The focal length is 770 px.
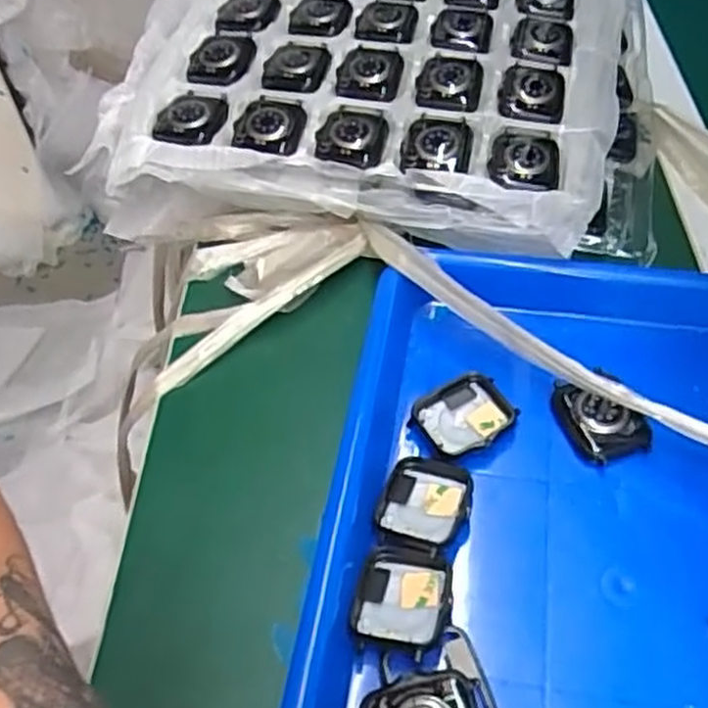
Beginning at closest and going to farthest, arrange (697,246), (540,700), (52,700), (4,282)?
1. (52,700)
2. (540,700)
3. (697,246)
4. (4,282)

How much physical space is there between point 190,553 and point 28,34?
1.19 m

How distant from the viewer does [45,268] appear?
58.15 inches

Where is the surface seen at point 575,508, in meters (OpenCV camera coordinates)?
(0.100, 0.069, 0.350)

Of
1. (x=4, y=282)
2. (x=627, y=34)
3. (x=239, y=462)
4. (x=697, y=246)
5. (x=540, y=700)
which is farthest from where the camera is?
(x=4, y=282)

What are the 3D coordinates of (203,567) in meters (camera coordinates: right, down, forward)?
(-0.066, 0.093, 0.351)

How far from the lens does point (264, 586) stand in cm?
34.3

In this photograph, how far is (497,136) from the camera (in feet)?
1.39

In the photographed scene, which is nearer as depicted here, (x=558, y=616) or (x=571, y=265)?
(x=558, y=616)

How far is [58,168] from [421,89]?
116.1cm

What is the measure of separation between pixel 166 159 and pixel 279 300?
4.00 inches

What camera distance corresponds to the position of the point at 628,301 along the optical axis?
1.333 ft

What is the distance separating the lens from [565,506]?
0.35 m

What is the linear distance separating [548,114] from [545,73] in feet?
0.12

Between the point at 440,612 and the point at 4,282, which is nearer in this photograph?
the point at 440,612

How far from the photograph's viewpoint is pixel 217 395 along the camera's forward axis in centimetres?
40.8

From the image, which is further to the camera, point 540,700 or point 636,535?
point 636,535

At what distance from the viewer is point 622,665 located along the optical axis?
0.31m

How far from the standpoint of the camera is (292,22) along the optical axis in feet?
1.63

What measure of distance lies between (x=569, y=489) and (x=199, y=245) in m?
0.26

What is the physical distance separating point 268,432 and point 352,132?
0.17 meters

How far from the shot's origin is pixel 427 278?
1.308 ft

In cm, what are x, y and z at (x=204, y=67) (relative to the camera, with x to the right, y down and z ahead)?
(-9.4, -18.0, 47.4)
